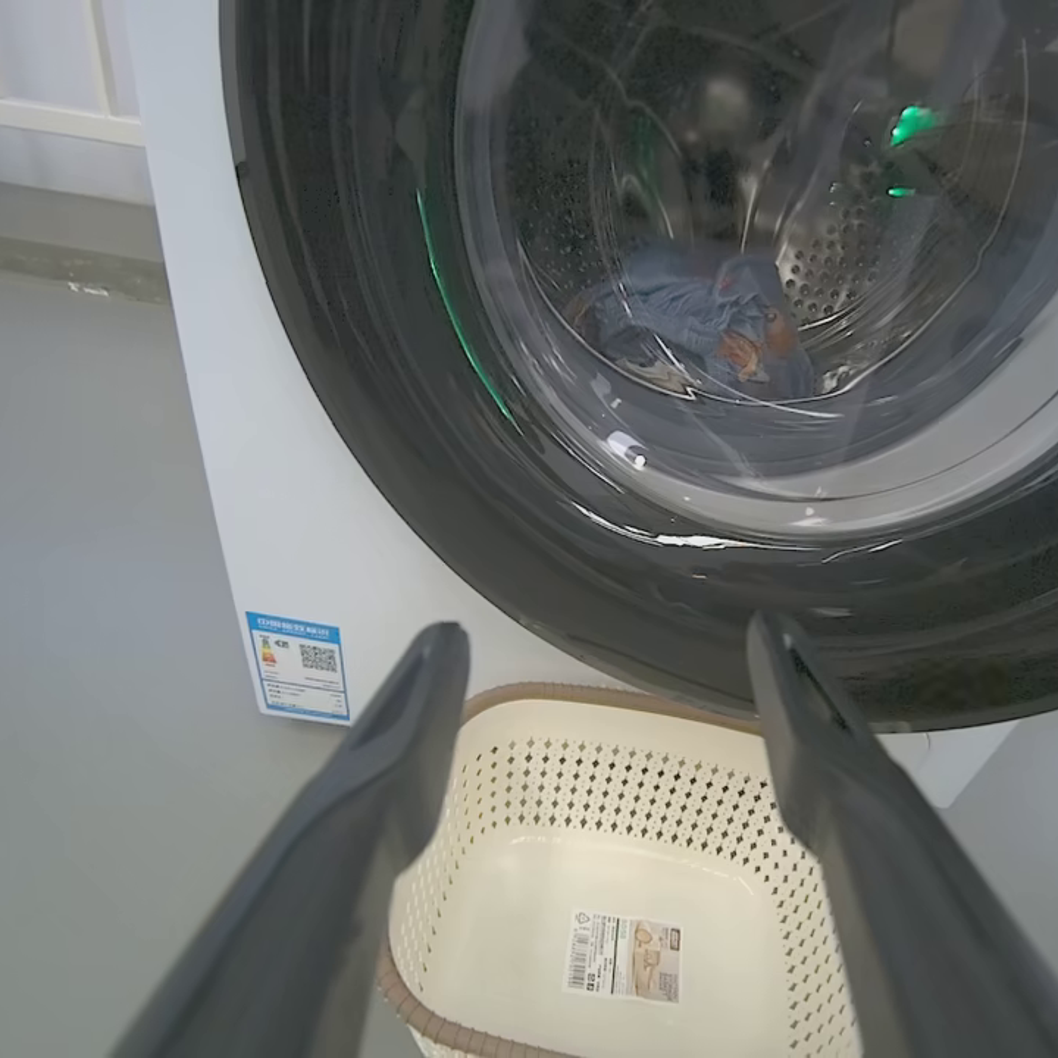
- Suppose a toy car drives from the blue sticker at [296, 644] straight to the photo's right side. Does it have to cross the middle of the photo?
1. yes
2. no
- 1. yes
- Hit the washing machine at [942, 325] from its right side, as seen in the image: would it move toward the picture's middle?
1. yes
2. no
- 1. yes
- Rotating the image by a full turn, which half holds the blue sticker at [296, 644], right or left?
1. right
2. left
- 2. left
